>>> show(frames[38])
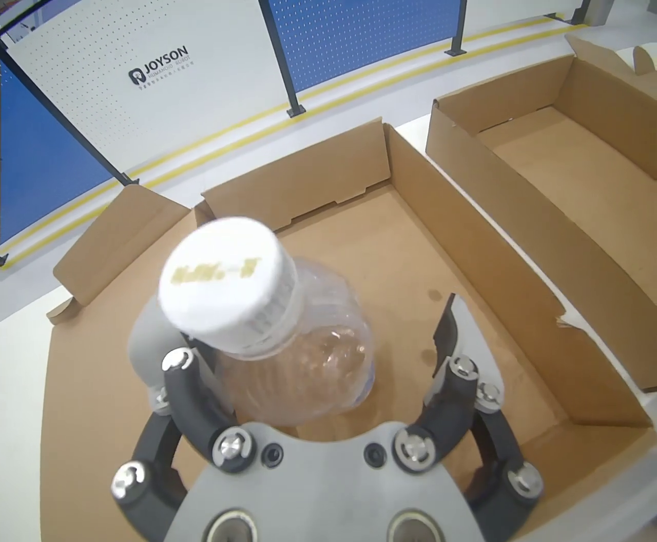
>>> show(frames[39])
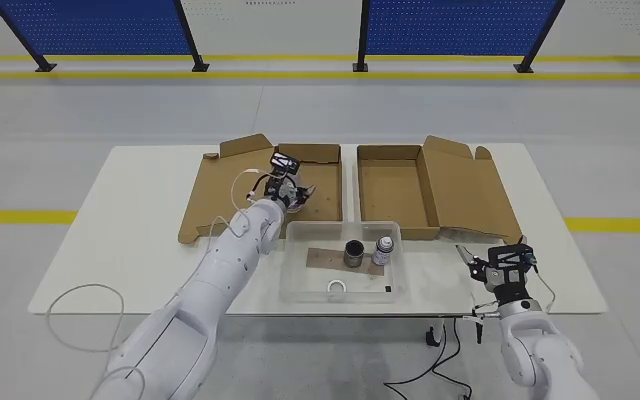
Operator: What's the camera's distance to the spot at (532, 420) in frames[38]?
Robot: 6.8 inches.
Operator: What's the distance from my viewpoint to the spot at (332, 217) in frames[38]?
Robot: Its depth is about 11.5 inches.
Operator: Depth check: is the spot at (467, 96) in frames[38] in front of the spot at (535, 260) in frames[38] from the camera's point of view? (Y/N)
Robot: N
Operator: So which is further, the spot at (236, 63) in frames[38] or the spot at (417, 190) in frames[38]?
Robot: That's the spot at (236, 63) in frames[38].
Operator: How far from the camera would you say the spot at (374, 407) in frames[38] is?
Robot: 7.7 inches.
